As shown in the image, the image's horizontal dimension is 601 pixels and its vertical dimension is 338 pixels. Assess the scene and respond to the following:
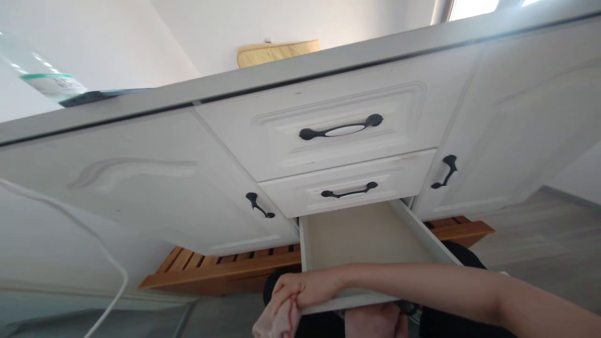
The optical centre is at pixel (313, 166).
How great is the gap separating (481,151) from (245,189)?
0.544 meters

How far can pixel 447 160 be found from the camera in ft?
1.069

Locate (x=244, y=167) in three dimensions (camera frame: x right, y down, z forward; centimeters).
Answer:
(-13.6, 0.3, 28.7)

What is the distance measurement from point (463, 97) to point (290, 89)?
272 mm

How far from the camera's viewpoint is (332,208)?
422 millimetres

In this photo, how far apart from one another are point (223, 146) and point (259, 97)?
12.3 centimetres

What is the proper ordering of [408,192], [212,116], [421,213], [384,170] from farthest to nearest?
[421,213]
[408,192]
[384,170]
[212,116]

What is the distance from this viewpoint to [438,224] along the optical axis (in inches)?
23.56

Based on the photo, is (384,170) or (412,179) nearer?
(384,170)

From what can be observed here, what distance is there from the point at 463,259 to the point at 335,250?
18.09 inches

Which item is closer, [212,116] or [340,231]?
[212,116]

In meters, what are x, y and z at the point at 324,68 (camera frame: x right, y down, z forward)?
(0.014, -0.156, 0.174)

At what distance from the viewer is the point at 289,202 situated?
1.249 ft

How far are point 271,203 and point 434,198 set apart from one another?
1.594 ft

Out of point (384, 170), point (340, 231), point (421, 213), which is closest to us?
point (384, 170)

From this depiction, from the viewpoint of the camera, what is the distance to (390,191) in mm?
399

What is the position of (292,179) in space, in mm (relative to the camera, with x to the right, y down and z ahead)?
(-46, 37, 325)

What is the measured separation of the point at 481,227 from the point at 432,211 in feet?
0.740

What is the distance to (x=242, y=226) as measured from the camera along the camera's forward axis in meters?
0.462

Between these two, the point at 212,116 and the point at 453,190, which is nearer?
the point at 212,116

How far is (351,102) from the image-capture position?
21.6cm

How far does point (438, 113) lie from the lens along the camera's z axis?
9.73 inches

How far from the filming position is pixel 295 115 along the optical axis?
0.219 m
